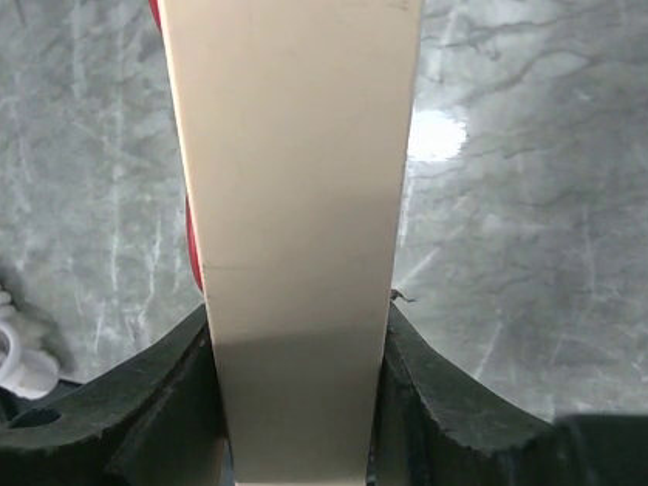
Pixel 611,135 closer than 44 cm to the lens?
Yes
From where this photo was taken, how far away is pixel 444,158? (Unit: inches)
Roughly 9.2 in.
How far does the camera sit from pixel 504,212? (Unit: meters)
About 0.231 m.
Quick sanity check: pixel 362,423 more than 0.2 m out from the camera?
No
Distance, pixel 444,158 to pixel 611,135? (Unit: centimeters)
It comes to 5.9 cm.
